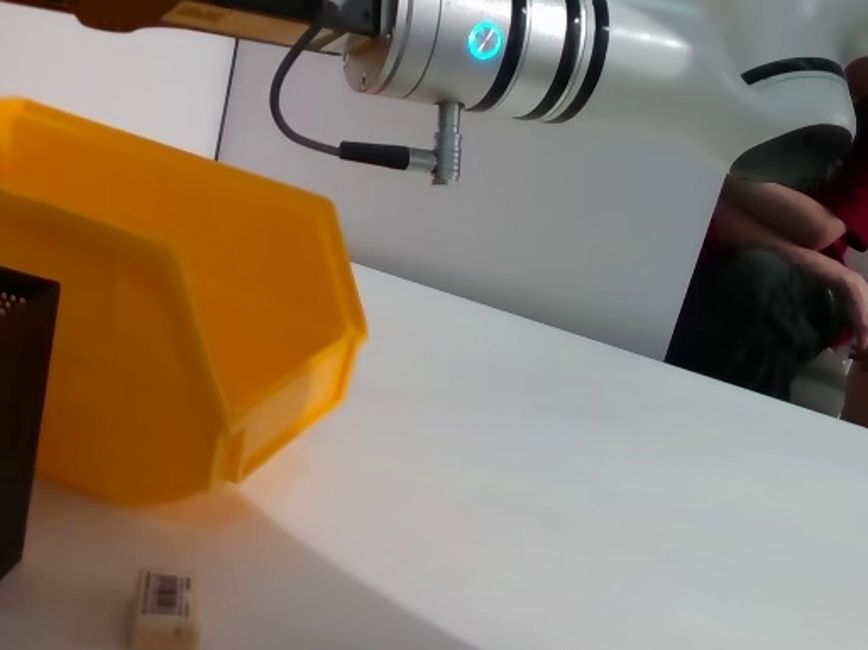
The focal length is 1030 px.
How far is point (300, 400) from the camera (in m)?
0.461
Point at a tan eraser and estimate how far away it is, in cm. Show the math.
Position in the image: (166, 596)
Endpoints: (132, 611), (198, 611)
Size in pixels = 198 - 132 = 66 px
Real size ≈ 2.2 cm
Depth = focal length · real size / size in pixels = 1030 · 2.2 / 66 = 34.3 cm
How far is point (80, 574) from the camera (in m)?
0.385
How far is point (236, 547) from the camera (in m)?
0.424
